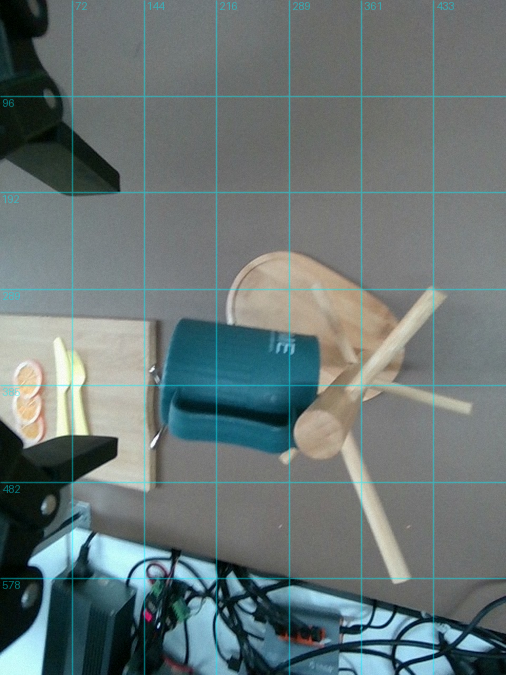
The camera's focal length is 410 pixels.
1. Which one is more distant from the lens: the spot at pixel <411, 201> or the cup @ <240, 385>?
The spot at pixel <411, 201>
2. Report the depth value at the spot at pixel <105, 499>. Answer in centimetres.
Roughly 61.8 centimeters
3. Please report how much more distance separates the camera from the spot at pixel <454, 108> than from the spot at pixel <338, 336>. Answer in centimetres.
Roughly 6.0 centimeters
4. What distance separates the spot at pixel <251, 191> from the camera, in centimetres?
Roughly 49.8 centimeters
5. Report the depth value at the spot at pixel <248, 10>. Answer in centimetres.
Roughly 48.2 centimeters
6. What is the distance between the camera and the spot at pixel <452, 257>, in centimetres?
Roughly 42.6 centimeters
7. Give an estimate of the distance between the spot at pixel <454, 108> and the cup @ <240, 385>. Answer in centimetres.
Roughly 38.2 centimeters
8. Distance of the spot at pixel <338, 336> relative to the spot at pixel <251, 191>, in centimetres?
Roughly 24.2 centimeters
